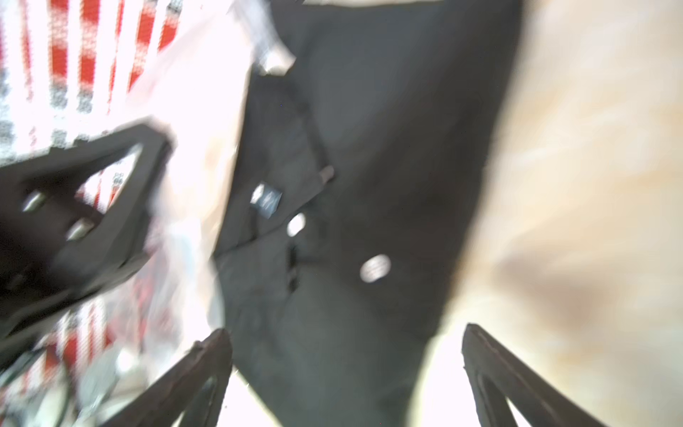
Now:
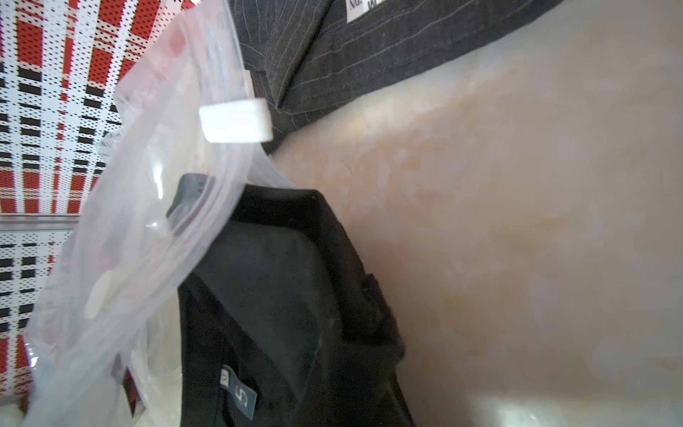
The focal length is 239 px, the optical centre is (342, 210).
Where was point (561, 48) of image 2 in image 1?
out of view
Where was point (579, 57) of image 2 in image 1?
out of view
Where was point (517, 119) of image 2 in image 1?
out of view
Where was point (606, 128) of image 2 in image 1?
out of view
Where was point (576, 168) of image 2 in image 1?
out of view
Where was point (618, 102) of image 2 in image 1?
out of view
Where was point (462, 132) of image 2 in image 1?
out of view
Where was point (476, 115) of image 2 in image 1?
out of view
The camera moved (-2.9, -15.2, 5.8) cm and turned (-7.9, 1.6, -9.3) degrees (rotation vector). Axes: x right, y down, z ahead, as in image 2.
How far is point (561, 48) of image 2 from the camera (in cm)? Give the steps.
Match in image 1: out of view, so can't triangulate
Estimated depth ≈ 8.6 cm
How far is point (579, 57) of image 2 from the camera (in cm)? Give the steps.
Match in image 1: out of view, so can't triangulate
Estimated depth ≈ 8.3 cm
